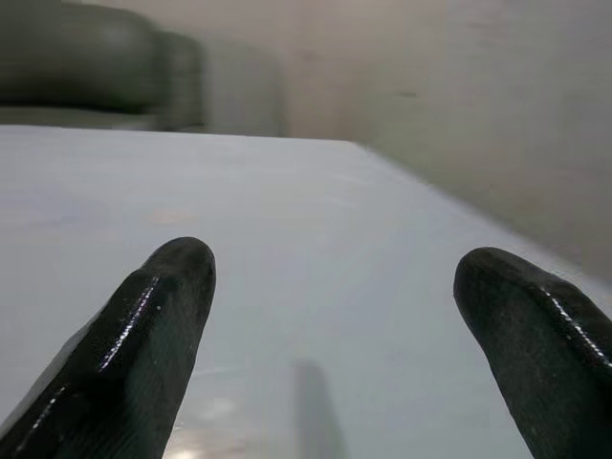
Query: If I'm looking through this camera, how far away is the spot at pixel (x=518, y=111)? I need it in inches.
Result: 31.2
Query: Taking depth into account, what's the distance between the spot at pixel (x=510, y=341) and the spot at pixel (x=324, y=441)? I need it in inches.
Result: 5.1
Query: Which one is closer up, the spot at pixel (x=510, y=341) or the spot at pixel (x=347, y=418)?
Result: spot at pixel (x=510, y=341)
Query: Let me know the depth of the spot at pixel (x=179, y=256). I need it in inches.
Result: 3.5
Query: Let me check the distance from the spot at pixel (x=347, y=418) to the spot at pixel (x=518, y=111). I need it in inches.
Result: 31.7
